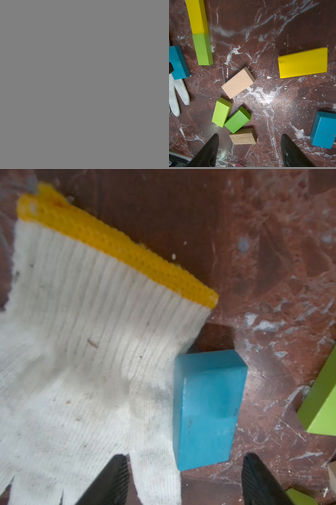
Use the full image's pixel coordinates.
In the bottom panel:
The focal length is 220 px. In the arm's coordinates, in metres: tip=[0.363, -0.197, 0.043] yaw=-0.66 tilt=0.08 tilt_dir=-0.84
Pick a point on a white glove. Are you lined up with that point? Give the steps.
White glove: at (47, 382)
Where the gripper would land: (183, 437)
Gap right in the picture ≈ -0.059 m
Gap up in the picture ≈ 0.027 m
Picture right, in the arm's axes = (cos(yaw), sin(yaw)) = (cos(-0.66), sin(-0.66)) = (0.790, -0.613)
Picture up, in the arm's axes = (-sin(yaw), cos(yaw)) = (0.613, 0.790)
Move = gap right × picture right + gap up × picture up = -0.059 × (0.790, -0.613) + 0.027 × (0.613, 0.790) = (-0.030, 0.057) m
New position = tip + move = (0.363, -0.197) + (-0.030, 0.057) = (0.333, -0.140) m
Length of the move = √((-0.030)² + 0.057²) = 0.064 m
Lined up (within 0.02 m)? 0.064 ≥ 0.02, so no
